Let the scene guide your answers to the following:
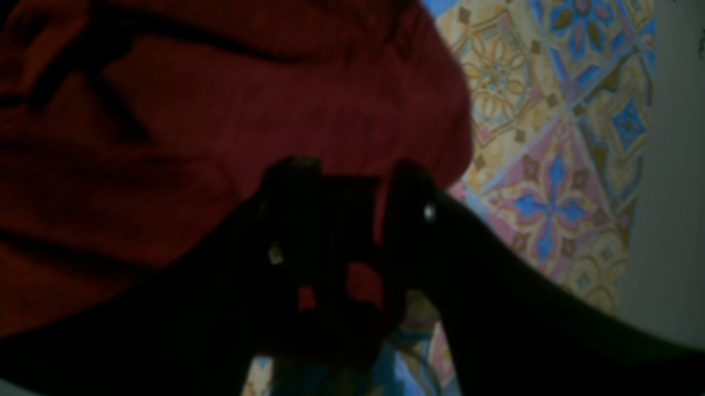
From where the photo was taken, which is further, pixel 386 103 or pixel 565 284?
pixel 565 284

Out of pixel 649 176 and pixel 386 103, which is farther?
pixel 649 176

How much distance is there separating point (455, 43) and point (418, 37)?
32mm

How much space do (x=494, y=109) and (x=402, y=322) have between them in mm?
125

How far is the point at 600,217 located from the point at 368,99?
0.606 ft

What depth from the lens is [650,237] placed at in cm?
22.5

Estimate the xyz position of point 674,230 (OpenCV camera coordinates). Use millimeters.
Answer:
(256, 25, 235)

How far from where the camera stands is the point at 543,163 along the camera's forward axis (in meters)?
0.181

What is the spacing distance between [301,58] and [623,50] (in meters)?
0.219

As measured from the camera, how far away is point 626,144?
0.206 meters

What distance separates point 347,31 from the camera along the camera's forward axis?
0.125 meters

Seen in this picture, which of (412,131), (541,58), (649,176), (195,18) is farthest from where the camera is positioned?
(649,176)

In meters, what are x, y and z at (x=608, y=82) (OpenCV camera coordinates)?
(0.167, -0.076, 0.195)

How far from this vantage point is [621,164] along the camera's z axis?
0.674ft

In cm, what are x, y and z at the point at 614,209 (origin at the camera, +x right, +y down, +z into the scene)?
(18.2, 0.8, 20.7)

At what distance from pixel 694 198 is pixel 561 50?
0.626 ft

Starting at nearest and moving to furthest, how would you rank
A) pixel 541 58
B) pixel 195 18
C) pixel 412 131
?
pixel 195 18 → pixel 412 131 → pixel 541 58

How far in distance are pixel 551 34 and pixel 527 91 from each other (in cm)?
3.8

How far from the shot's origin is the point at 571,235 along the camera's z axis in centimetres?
19.4

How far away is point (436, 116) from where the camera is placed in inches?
5.45

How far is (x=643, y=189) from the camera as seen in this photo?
217 millimetres

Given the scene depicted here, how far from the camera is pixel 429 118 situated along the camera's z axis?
0.138 m

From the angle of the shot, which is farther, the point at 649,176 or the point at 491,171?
the point at 649,176
